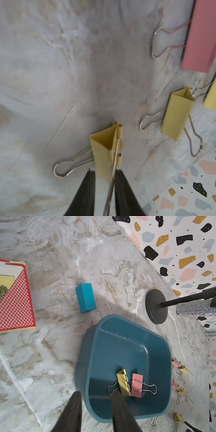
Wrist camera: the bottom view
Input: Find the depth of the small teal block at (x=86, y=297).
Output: Approx. 236 mm.
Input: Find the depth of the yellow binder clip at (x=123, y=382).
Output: Approx. 273 mm.
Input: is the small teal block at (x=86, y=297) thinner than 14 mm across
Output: No.
